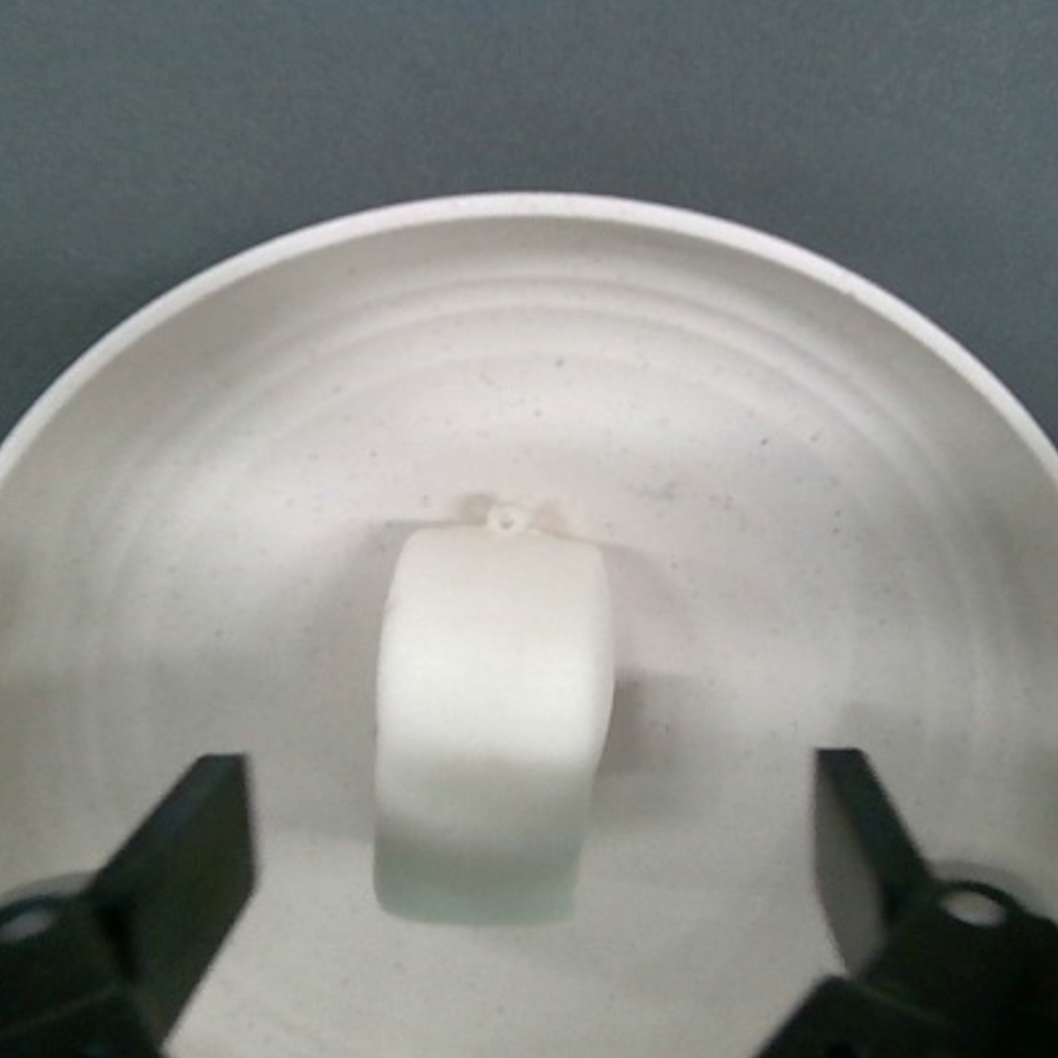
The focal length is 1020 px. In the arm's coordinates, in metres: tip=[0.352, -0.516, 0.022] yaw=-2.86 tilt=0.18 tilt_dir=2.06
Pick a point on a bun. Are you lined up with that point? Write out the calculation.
Bun: pixel (501, 706)
Going straight down, the gripper lands at: (536, 823)
Offset right in the picture ≈ -0.004 m
Offset up in the picture ≈ 0.024 m
Picture right, in the arm's axes = (cos(yaw), sin(yaw)) = (cos(-2.86), sin(-2.86)) = (-0.961, -0.278)
Picture up, in the arm's axes = (-sin(yaw), cos(yaw)) = (0.278, -0.961)
Move = offset right × picture right + offset up × picture up = -0.004 × (-0.961, -0.278) + 0.024 × (0.278, -0.961) = (0.011, -0.022) m
Goal = tip + move = (0.352, -0.516) + (0.011, -0.022) = (0.363, -0.538) m
Distance to move = √(0.011² + (-0.022)²) = 0.025 m
Lined up (within 0.02 m)? 0.025 ≥ 0.02, so no
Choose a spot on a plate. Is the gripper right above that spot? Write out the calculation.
Plate: pixel (148, 361)
Going straight down, the gripper lands at: (536, 823)
Offset right in the picture ≈ -0.056 m
Offset up in the picture ≈ 0.075 m
Picture right, in the arm's axes = (cos(yaw), sin(yaw)) = (cos(-2.86), sin(-2.86)) = (-0.961, -0.278)
Picture up, in the arm's axes = (-sin(yaw), cos(yaw)) = (0.278, -0.961)
Move = offset right × picture right + offset up × picture up = -0.056 × (-0.961, -0.278) + 0.075 × (0.278, -0.961) = (0.075, -0.057) m
Goal = tip + move = (0.352, -0.516) + (0.075, -0.057) = (0.427, -0.573) m
Distance to move = √(0.075² + (-0.057)²) = 0.094 m
Lined up (within 0.02 m)? 0.094 ≥ 0.02, so no
